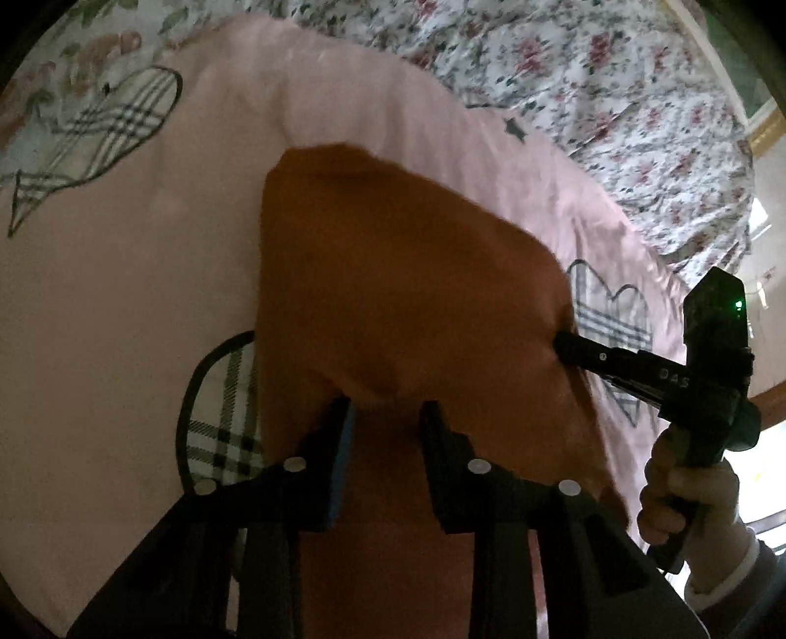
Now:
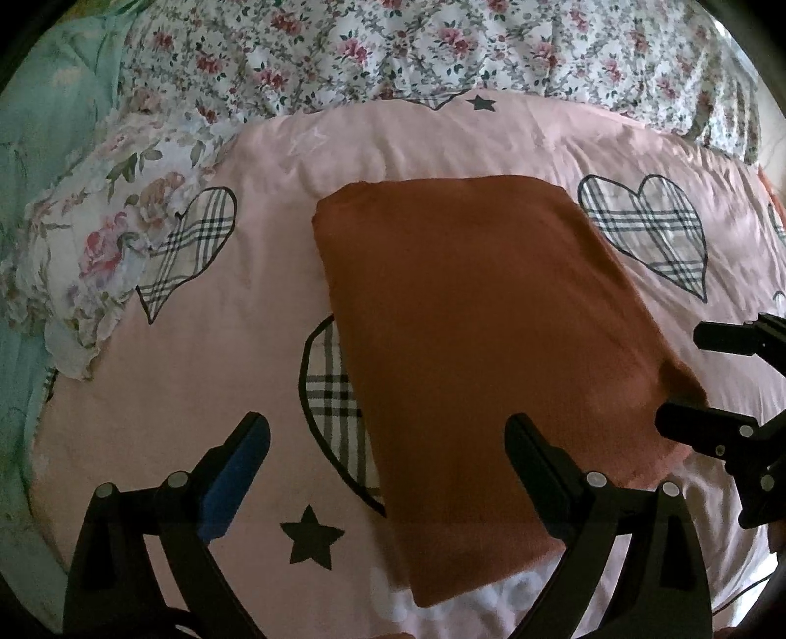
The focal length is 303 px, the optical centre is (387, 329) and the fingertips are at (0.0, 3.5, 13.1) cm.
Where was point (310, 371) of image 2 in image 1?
[196, 415]
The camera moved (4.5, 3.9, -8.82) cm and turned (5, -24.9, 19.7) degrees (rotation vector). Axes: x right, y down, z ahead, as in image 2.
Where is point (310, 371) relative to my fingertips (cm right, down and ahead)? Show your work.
Same point in image 1: (196, 415)
Lens distortion: too large to triangulate
Depth by eye ~ 22.2 cm
Right of the camera = (x - centre x) * depth / focal length = (310 - 387) * 22.2 / 303 = -5.6 cm
Down from the camera = (y - centre y) * depth / focal length = (371 - 329) * 22.2 / 303 = 3.1 cm
Offset = (right, down, depth) - fingertips = (-5.6, 3.1, 22.2) - (0.0, 3.5, 13.1) = (-5.6, -0.4, 9.1) cm
Between the fingers? no
